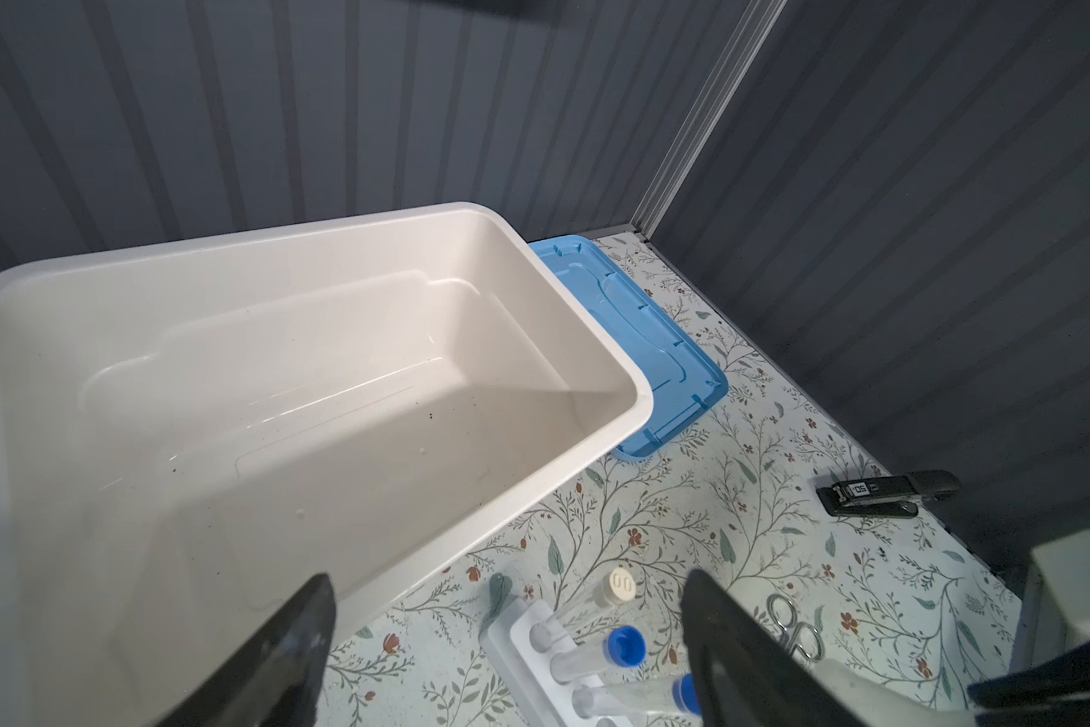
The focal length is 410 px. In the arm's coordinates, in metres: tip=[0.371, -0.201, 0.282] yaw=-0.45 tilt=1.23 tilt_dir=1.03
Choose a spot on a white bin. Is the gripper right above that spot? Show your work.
White bin: pixel (300, 244)
Spot straight below the gripper: (407, 715)
Error right in the image ≈ -0.123 m
Error up in the image ≈ 0.226 m
Image right, in the arm's axes = (cos(yaw), sin(yaw)) = (cos(-0.45), sin(-0.45)) = (0.900, -0.435)
Image up, in the arm's axes = (-sin(yaw), cos(yaw)) = (0.435, 0.900)
Move = error right × image right + error up × image up = -0.123 × (0.900, -0.435) + 0.226 × (0.435, 0.900) = (-0.012, 0.257) m
New position = tip + move = (0.371, -0.201) + (-0.012, 0.257) = (0.359, 0.056) m
Length of the move = √((-0.012)² + 0.257²) = 0.257 m
Lined up (within 0.02 m)? 0.257 ≥ 0.02, so no
